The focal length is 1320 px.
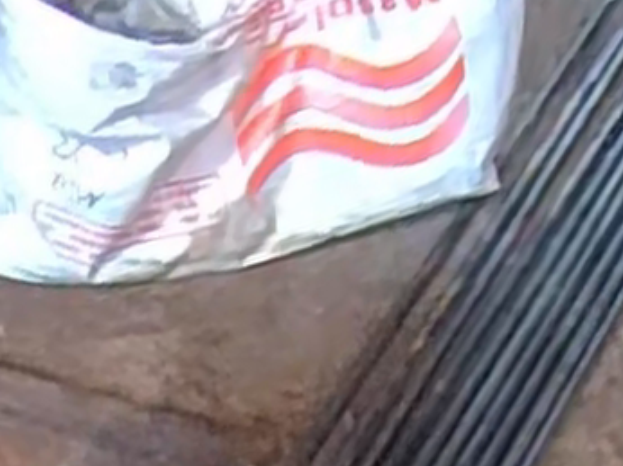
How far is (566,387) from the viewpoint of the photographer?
37.86 inches

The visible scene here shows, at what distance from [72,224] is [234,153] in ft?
0.423

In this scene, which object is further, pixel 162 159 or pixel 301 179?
pixel 301 179

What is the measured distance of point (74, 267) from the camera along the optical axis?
3.083 feet

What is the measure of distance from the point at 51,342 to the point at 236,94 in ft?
0.721

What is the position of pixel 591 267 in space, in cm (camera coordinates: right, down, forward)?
(21.7, 2.7, 105.0)

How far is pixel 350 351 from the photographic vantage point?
0.967 metres

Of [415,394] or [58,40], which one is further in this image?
[415,394]

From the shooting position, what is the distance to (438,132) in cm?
99.9

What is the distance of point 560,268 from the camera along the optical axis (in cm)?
103.7

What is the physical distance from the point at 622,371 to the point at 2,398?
0.448 meters

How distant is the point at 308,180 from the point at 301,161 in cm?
1.7

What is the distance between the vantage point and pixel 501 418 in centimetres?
93.1

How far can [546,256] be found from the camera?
1041mm

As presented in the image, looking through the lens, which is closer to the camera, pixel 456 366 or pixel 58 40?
pixel 58 40

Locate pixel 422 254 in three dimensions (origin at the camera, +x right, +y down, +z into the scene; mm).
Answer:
(86, 17, 1038)

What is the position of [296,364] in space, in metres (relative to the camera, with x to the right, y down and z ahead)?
(-0.011, 0.095, 0.950)

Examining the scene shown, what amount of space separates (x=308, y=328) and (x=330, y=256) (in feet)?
0.220

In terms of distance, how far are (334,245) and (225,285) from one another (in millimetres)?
91

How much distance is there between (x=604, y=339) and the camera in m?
1.002

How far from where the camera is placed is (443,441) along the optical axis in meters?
0.908
